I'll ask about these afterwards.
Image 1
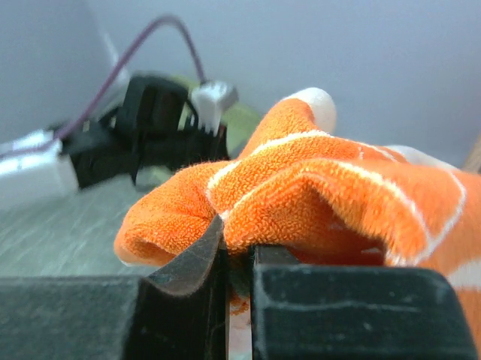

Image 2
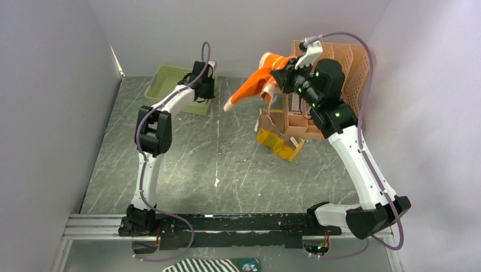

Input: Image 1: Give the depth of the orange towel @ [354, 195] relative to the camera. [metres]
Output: 0.092 metres
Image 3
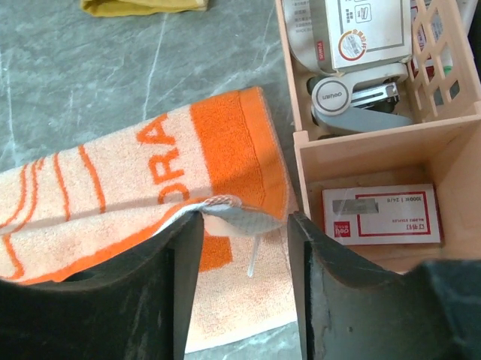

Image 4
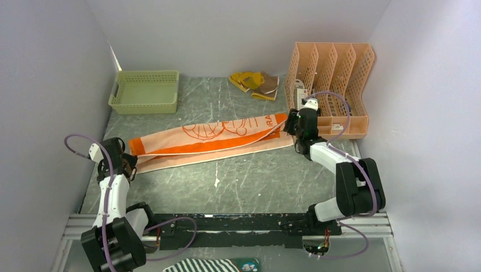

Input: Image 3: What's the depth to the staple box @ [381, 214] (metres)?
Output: 0.199 metres
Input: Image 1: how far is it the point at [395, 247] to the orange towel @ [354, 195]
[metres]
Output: 0.018 metres
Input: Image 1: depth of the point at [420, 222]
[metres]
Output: 0.085 metres
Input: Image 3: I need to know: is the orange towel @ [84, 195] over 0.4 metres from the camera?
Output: no
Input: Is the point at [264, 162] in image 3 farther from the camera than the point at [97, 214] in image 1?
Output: no
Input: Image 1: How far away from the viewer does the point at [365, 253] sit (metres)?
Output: 0.103 metres
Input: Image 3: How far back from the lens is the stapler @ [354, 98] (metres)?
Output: 0.212 metres
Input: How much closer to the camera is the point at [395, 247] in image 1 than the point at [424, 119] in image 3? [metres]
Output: 0.114 metres
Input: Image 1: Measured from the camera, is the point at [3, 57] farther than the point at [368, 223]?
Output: yes
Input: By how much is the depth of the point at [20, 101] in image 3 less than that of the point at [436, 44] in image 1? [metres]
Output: 0.117 metres
